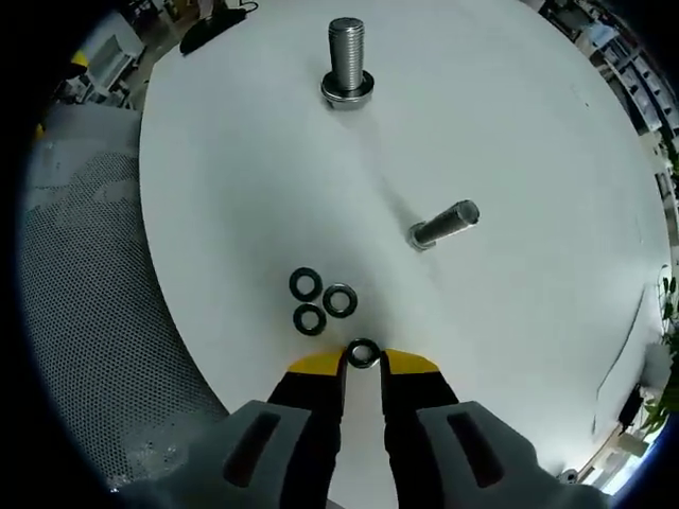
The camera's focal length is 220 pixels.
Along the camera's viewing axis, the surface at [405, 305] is 12.2 centimetres out.
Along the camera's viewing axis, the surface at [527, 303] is 12.2 centimetres out.
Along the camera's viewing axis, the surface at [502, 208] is 12.7 centimetres out.
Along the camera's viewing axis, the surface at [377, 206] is 12.7 centimetres out.
